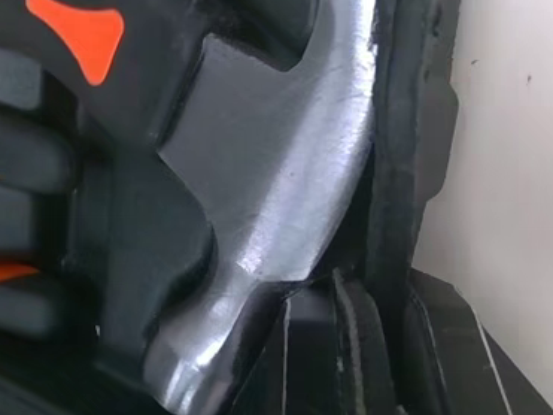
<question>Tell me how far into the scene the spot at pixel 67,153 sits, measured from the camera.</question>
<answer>0.134m</answer>
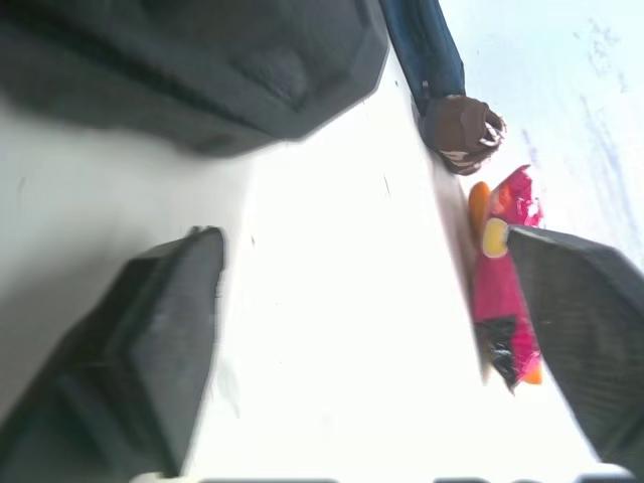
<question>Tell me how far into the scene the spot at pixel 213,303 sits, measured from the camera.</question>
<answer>0.090m</answer>
